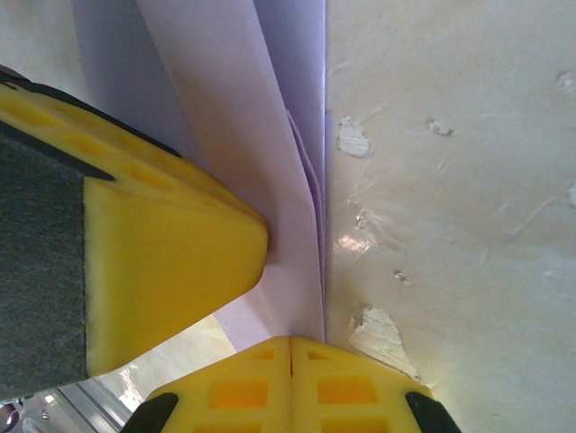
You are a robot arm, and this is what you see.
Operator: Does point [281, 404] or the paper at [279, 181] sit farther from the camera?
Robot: the paper at [279, 181]
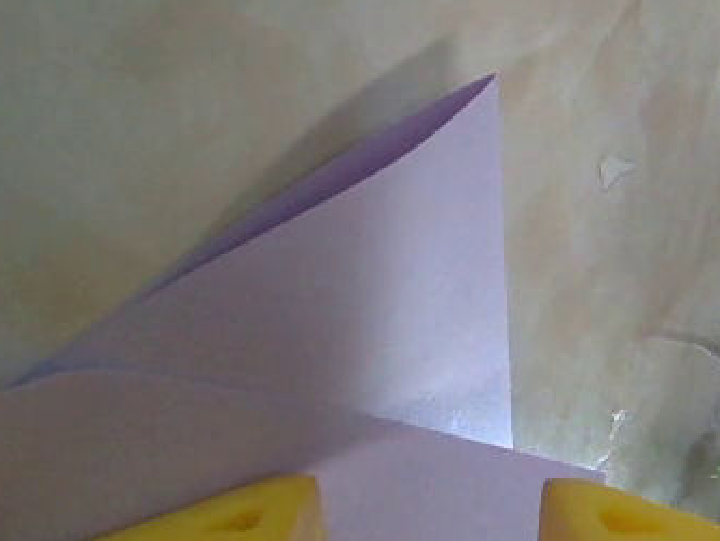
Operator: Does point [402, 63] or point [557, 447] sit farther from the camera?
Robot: point [557, 447]
